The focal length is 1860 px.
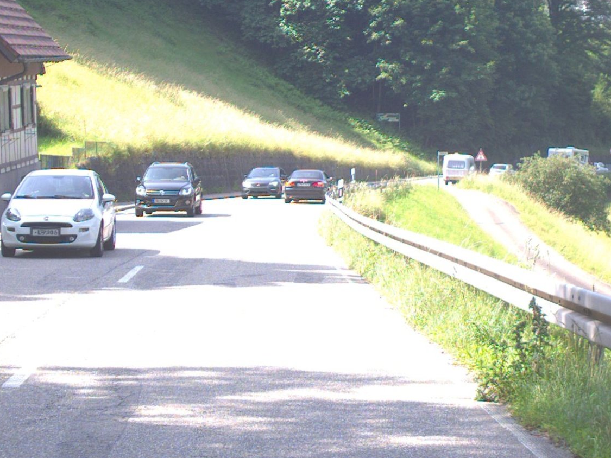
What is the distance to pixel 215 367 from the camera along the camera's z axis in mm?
14570

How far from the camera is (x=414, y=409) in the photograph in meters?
12.1

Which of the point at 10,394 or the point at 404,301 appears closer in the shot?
the point at 10,394

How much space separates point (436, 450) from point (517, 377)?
6.76ft

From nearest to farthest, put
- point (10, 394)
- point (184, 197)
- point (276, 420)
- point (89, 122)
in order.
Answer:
point (276, 420)
point (10, 394)
point (184, 197)
point (89, 122)

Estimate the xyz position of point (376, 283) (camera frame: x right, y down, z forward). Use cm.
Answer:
(94, 72, 2486)

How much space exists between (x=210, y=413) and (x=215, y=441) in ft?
3.79

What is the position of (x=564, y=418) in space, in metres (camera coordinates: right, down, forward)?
(1.54, 1.12, 11.08)

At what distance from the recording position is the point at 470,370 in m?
14.4

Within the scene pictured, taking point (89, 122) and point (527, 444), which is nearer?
point (527, 444)

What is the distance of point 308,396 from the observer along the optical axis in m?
12.7

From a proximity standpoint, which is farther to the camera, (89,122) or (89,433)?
(89,122)

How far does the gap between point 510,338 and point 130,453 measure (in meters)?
5.63

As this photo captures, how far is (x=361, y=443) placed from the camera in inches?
417

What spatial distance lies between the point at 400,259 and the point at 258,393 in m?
12.3

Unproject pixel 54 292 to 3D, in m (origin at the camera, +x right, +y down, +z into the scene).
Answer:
(-3.04, 0.77, 22.51)

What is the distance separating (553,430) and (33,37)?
34893 mm

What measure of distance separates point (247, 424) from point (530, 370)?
6.93 ft

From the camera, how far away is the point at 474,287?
16.2 metres

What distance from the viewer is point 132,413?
11.8 metres

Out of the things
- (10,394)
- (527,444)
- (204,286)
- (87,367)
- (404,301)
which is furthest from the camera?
(204,286)

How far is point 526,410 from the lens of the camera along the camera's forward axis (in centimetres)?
1181

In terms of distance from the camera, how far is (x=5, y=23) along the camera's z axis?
42400 mm
